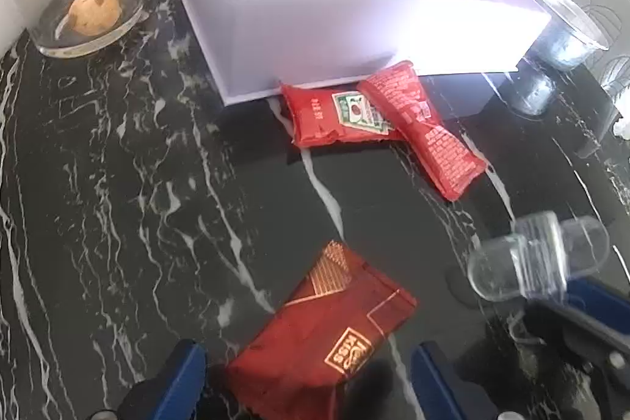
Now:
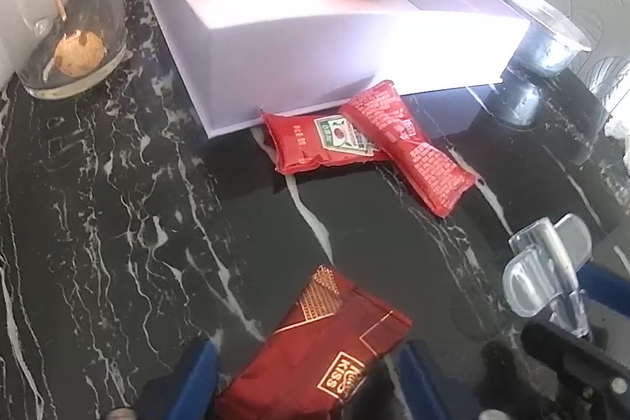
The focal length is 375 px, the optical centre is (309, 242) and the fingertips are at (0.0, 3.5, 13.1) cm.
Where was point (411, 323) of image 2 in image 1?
[416, 304]
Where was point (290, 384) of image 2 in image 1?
[297, 358]
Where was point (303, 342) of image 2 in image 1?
[312, 316]
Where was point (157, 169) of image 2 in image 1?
[171, 134]
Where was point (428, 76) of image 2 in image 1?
[446, 59]
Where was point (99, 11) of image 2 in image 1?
out of view
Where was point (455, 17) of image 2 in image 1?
[477, 4]
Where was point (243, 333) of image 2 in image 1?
[252, 304]
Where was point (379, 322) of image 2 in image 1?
[386, 300]
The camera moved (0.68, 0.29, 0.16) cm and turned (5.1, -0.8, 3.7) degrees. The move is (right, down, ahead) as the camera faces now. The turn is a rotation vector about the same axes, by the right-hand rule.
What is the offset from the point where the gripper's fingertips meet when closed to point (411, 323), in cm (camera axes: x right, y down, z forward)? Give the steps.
Match in image 1: (416, 304)
Lens distortion: small
Corrected for the turn = (416, 304) rotated by (-5.1, 0.8, -3.7) degrees = (429, 332)
Parallax in x = 429 - 411 = 18 px
Pixels from centre = 429 - 309 = 120 px
Depth = (focal length * move right - pixels from centre * move ahead) / parallax = (375 * 0.68 - 120 * 0.16) / 18 = (255 - 19.2) / 18 = 235.8 / 18 = 13.1 cm
Right of the camera ≈ 3.7 cm
Down from the camera ≈ 3.0 cm
From the fingertips = (right, down, depth) - fingertips = (3.7, 3.0, 13.1) - (0.0, 3.5, 13.1) = (3.7, -0.5, 0.0) cm
Would the fingertips close on that exact spot? maybe
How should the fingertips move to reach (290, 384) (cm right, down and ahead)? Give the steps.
Match in image 1: (297, 358)
Lens distortion: small
Corrected for the turn = (297, 358) rotated by (-5.1, 0.8, -3.7) degrees = (311, 396)
Parallax in x = 311 - 290 = 21 px
Pixels from centre = 311 - 309 = 2 px
Depth = (focal length * move right - pixels from centre * move ahead) / parallax = (375 * 0.68 - 2 * 0.16) / 21 = (255 - 0.32) / 21 = 254.68 / 21 = 12.1 cm
Right of the camera ≈ -0.7 cm
Down from the camera ≈ 4.8 cm
From the fingertips = (right, down, depth) - fingertips = (-0.7, 4.8, 12.1) - (0.0, 3.5, 13.1) = (-0.7, 1.3, -1.0) cm
Would the fingertips close on that exact spot? maybe
